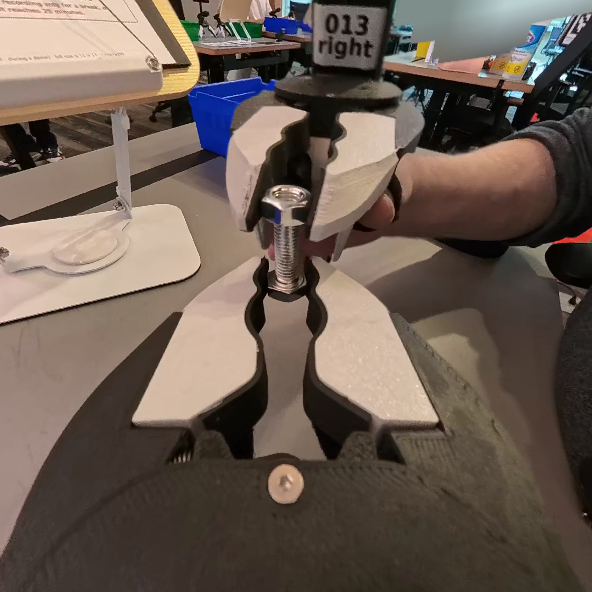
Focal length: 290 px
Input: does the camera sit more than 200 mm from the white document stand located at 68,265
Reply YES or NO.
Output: YES
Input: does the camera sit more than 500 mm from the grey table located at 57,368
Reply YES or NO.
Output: NO
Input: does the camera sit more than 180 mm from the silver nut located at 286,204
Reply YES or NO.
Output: NO
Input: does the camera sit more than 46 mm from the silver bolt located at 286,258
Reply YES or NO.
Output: YES
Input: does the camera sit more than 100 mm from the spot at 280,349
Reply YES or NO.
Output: YES
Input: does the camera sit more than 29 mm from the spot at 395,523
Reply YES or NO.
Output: YES
